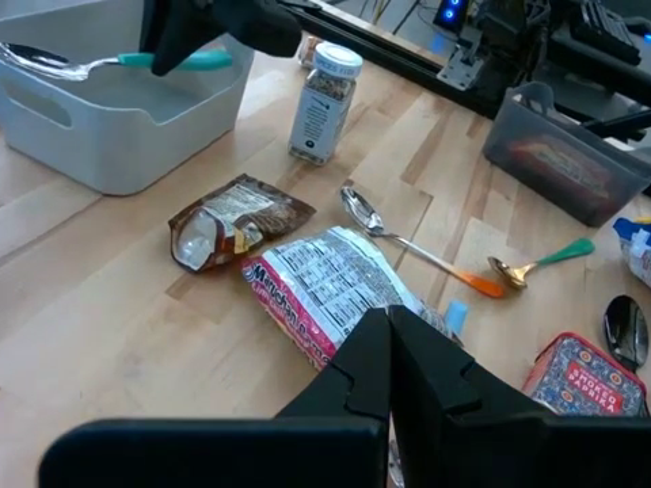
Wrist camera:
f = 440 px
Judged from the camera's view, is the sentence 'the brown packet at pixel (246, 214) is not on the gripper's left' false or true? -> false
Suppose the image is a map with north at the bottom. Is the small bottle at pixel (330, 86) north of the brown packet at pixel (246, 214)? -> no
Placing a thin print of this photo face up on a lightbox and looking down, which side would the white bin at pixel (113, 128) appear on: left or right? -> left
